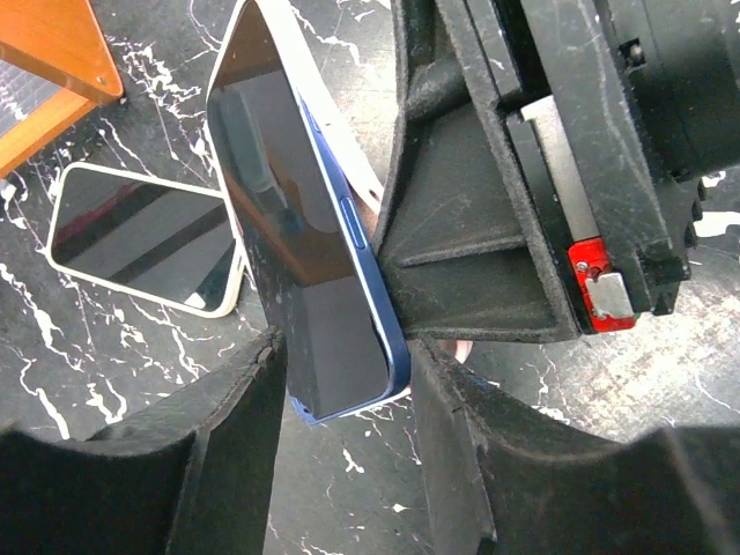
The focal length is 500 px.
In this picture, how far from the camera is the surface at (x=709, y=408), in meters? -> Approximately 0.233 m.
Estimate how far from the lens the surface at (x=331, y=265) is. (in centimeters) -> Approximately 15.4 cm.
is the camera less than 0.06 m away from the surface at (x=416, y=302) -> No.
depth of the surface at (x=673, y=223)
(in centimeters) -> Approximately 8.9 cm.
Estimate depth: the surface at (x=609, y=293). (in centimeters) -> Approximately 9.3 cm.
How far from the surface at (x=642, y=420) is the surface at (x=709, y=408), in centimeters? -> Approximately 2.9 cm.
